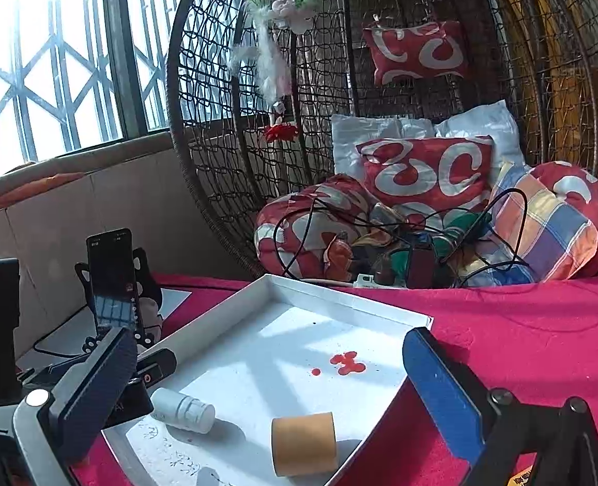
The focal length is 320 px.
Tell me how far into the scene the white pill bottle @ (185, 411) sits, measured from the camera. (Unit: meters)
0.251 meters
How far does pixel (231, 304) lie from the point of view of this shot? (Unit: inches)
16.5 inches
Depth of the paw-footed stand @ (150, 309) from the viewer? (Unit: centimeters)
41.6 centimeters
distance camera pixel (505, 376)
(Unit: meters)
0.258 meters
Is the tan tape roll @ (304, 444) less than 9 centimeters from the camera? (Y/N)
N
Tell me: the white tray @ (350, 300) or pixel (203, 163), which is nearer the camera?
the white tray @ (350, 300)
